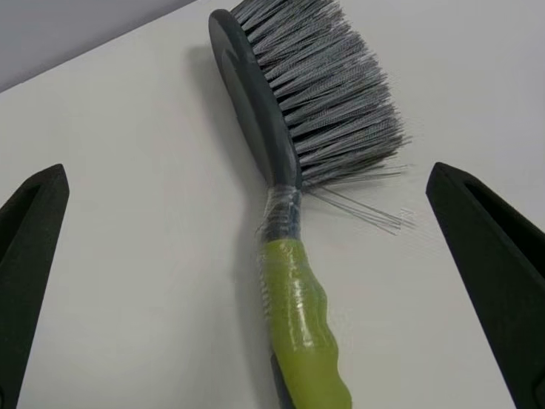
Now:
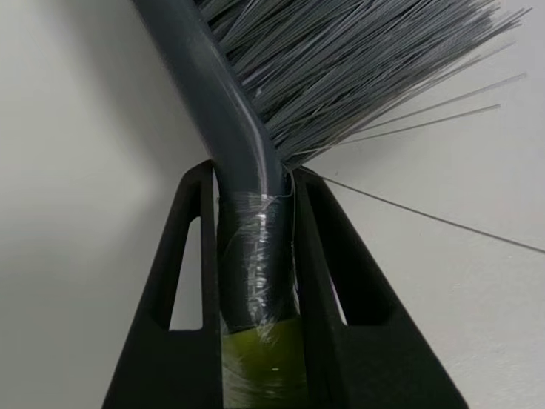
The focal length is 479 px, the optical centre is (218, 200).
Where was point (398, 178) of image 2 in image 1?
[344, 197]
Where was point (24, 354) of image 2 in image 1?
[124, 287]
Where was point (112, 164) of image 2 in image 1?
[176, 184]
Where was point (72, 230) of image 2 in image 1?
[153, 220]
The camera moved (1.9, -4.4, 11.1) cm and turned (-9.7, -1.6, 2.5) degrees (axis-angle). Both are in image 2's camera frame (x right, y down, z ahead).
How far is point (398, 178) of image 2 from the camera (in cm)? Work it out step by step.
In image 1: (344, 197)
Lens distortion: small
Corrected for the turn = (344, 197) rotated by (9.7, 1.6, -2.5) degrees = (359, 109)
Shift in y = 109 - 178 = -69 px
Pixels from centre = 109 - 200 = -91 px
Depth = (focal length * move down - pixels from centre * move ahead) / shift = (479 * (-4.4) - (-91) * 11.1) / (-69) = (-2107.6 - (-1010.1)) / (-69) = -1097.5 / (-69) = 15.9 cm
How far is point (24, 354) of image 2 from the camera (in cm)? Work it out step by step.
In image 1: (124, 287)
Lens distortion: small
Corrected for the turn = (124, 287) rotated by (9.7, 1.6, -2.5) degrees = (141, 208)
Shift in y = 208 - 354 = -146 px
Pixels from centre = 208 - 200 = 8 px
Depth = (focal length * move down - pixels from centre * move ahead) / shift = (479 * (-4.4) - 8 * 11.1) / (-146) = (-2107.6 - 88.8) / (-146) = -2196.4 / (-146) = 15.0 cm
